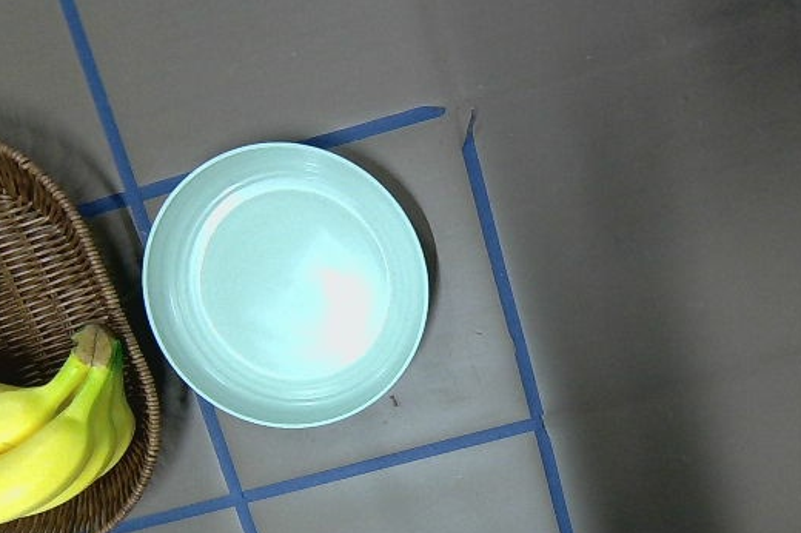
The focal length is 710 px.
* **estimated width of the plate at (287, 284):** 194 millimeters
